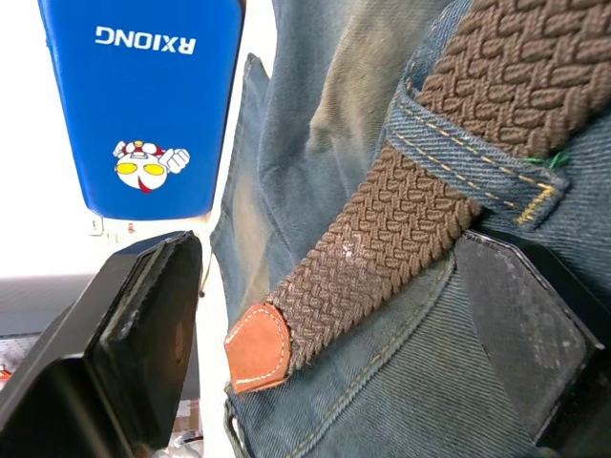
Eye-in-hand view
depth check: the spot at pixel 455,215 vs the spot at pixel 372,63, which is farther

The spot at pixel 372,63.

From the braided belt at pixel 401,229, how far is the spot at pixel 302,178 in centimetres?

7.8 centimeters.

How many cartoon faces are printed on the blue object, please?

One

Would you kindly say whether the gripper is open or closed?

It is open

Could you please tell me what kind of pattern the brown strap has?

A woven, braided pattern

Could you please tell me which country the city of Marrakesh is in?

Marrakesh is in Morocco.

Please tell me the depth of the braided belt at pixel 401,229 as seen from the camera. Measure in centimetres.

10.8 centimeters.

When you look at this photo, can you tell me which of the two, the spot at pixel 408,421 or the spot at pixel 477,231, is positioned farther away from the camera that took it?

The spot at pixel 408,421.

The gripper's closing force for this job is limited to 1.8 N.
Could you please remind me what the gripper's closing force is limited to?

The closing force is limited to 1.8 N.

